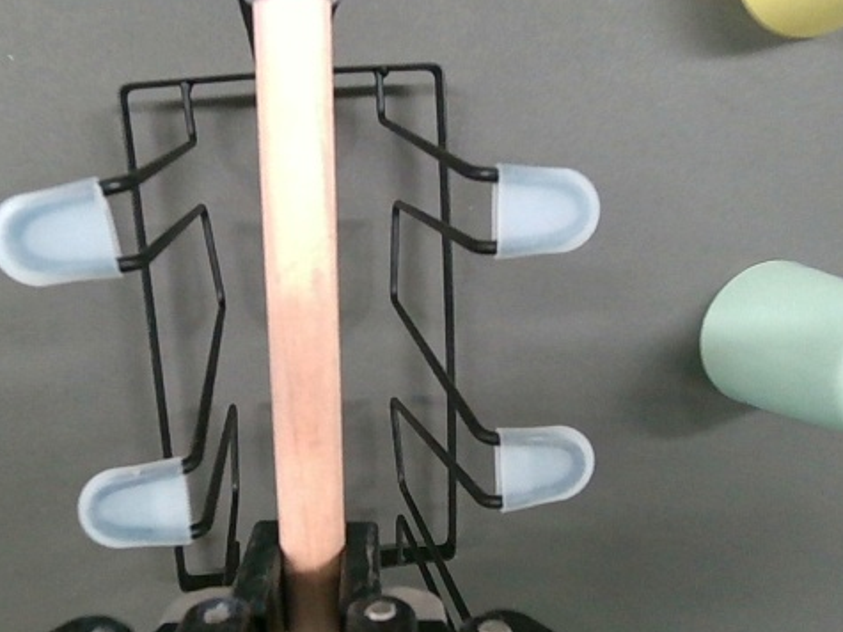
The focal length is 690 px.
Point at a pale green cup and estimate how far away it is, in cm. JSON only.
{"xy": [803, 343], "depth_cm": 28.3}
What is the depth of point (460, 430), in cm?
34.8
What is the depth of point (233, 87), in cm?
30.4
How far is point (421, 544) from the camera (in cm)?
35.8
